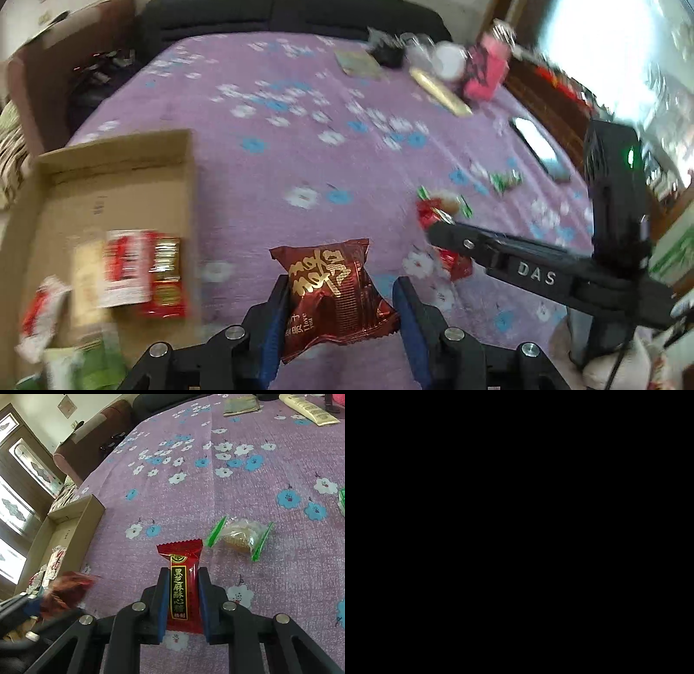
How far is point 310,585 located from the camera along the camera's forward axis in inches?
3.55

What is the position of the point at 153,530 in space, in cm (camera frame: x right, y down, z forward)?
(-2.2, -0.4, 20.0)

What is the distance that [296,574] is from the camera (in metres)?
0.10

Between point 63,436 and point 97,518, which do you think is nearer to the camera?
point 97,518

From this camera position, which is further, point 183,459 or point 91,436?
point 91,436

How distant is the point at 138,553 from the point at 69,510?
0.734ft

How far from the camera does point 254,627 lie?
61mm

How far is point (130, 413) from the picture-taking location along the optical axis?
144.6 cm

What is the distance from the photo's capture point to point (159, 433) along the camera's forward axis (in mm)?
405

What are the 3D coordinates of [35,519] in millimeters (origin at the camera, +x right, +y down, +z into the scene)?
(-2391, -218, 2325)

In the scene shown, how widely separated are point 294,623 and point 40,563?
453 millimetres

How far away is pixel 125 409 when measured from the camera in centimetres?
140.7

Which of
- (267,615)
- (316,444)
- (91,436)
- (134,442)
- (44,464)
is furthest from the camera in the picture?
(44,464)

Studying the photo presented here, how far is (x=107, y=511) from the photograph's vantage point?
0.941 feet

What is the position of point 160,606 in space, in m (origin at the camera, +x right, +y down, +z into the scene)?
(-0.006, 0.036, 0.082)

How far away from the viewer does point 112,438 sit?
1.30 metres

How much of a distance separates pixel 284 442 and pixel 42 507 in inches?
132.21

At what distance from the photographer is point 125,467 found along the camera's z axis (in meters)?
0.36

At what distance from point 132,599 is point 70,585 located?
0.06 metres

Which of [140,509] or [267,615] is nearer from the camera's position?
[267,615]

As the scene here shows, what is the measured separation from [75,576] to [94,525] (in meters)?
0.15

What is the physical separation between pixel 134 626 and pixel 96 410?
240.9 cm

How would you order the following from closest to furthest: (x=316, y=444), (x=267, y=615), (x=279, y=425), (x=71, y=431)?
(x=267, y=615), (x=316, y=444), (x=279, y=425), (x=71, y=431)
